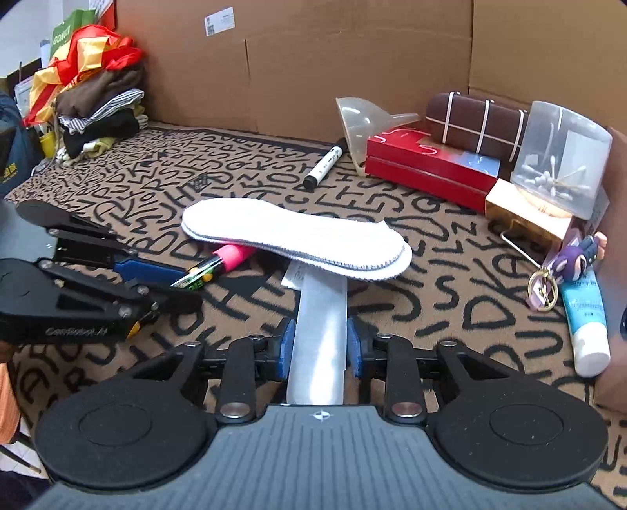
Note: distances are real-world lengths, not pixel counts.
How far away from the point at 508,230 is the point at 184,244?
30.1 centimetres

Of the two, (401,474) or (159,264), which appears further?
(159,264)

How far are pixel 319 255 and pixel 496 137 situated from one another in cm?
23.5

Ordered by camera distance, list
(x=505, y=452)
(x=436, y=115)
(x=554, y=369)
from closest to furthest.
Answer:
(x=505, y=452), (x=554, y=369), (x=436, y=115)

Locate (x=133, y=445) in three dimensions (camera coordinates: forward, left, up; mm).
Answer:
(38, 36, -36)

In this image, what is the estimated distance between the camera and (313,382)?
0.118 metres

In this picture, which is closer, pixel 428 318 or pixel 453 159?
pixel 428 318

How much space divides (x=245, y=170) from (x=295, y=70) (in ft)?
0.574

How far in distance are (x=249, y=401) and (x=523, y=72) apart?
37.6 centimetres

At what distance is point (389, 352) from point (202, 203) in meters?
0.255

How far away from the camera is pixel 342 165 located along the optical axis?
14.62 inches

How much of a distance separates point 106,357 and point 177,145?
1.442ft

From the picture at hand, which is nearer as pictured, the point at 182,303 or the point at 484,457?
the point at 484,457

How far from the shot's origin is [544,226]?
193 millimetres

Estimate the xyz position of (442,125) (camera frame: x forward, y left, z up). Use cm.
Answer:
(28.2, -13.2, 14.1)

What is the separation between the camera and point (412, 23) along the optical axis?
258 millimetres

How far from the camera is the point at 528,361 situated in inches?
5.62

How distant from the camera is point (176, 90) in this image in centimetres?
53.4

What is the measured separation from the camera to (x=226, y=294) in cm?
20.3

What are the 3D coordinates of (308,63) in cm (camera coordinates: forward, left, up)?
(36.0, 2.0, 27.5)

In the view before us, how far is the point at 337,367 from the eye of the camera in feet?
0.409

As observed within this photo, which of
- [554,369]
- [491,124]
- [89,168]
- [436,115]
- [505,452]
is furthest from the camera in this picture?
[89,168]

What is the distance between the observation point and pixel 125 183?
1.223 ft
